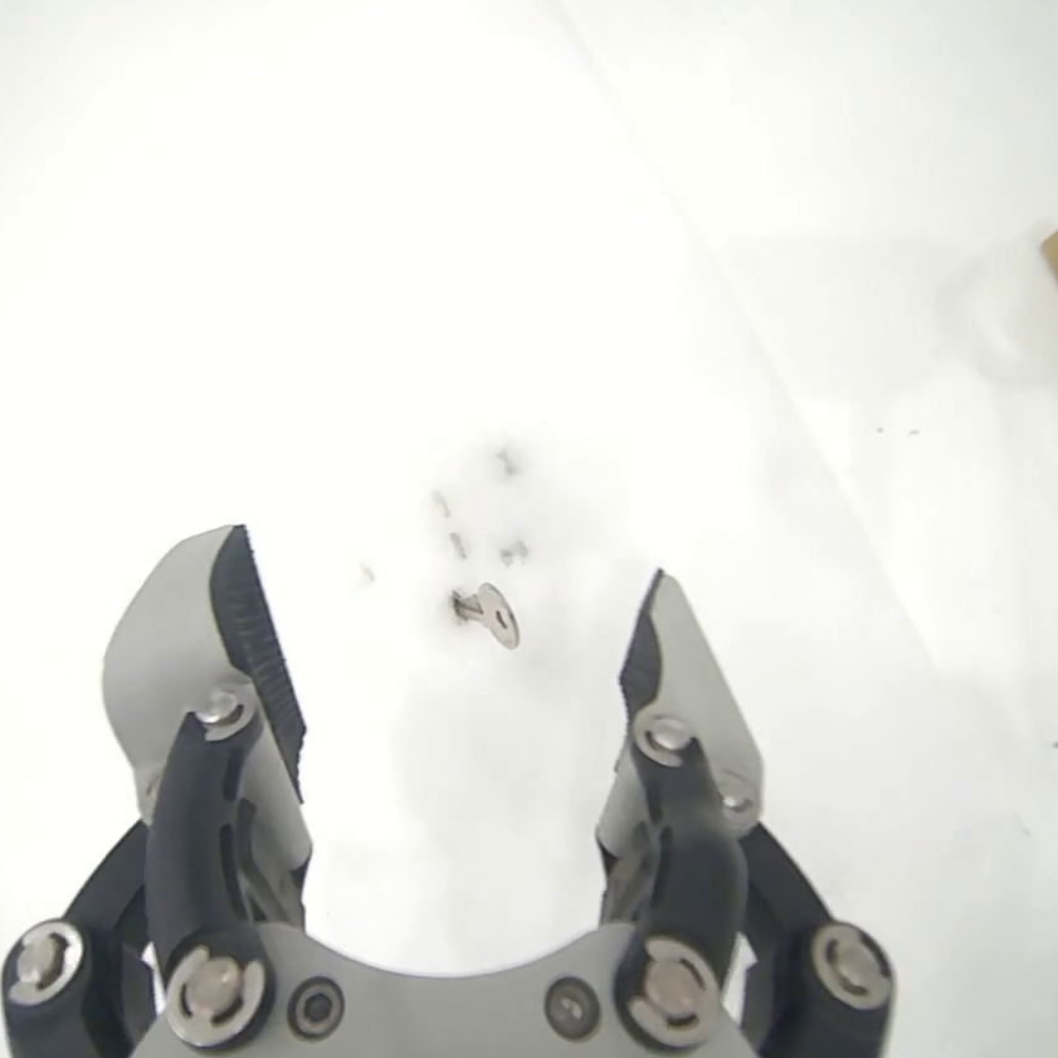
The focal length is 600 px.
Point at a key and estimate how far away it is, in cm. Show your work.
Pixel: (491, 615)
Endpoints: (454, 590), (518, 627)
Size in the image = √((518 − 454)² + (627 − 590)²) = 74 px
Physical size ≈ 2.4 cm
Distance from the camera = focal length × physical size ÷ size in the image = 600 × 2.4 ÷ 74 = 19.5 cm
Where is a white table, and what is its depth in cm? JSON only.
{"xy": [331, 229], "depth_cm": 20.1}
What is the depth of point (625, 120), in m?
0.173
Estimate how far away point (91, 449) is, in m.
0.233
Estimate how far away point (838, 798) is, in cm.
16.6
